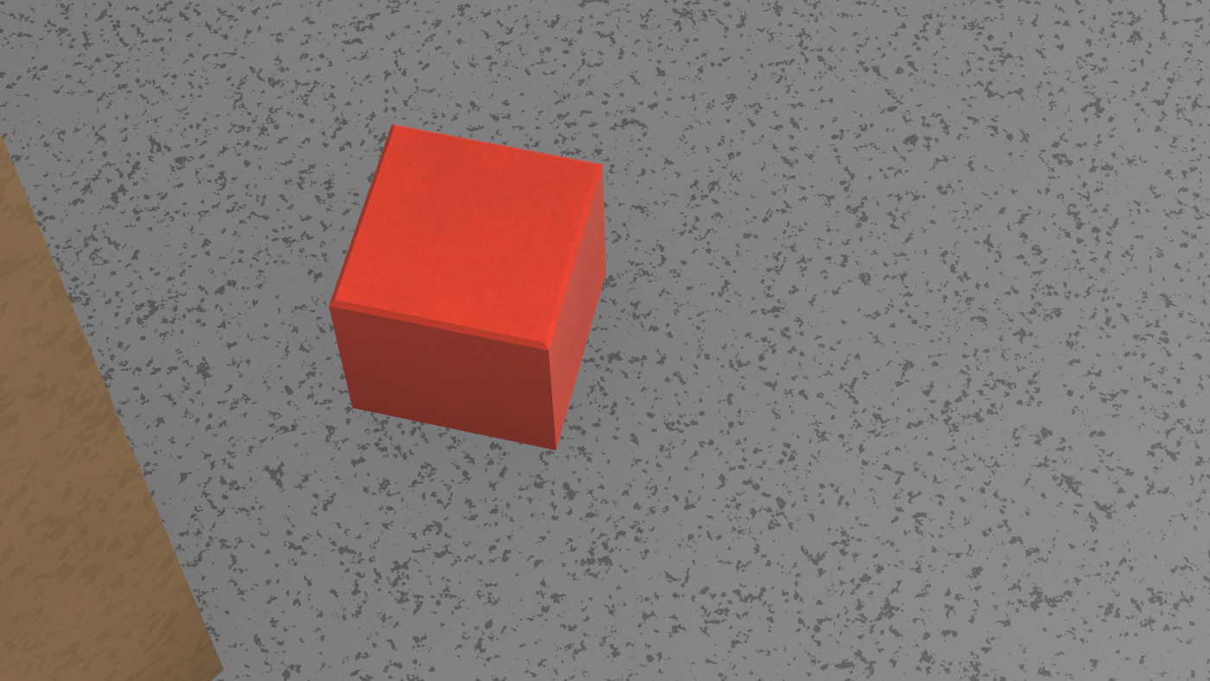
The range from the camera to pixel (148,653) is thirteen inches.
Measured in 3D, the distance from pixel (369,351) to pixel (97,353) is two inches.
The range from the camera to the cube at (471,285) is thirteen inches.
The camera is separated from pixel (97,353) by fifteen inches.
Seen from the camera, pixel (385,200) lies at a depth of fourteen inches.
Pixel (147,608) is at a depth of twelve inches.
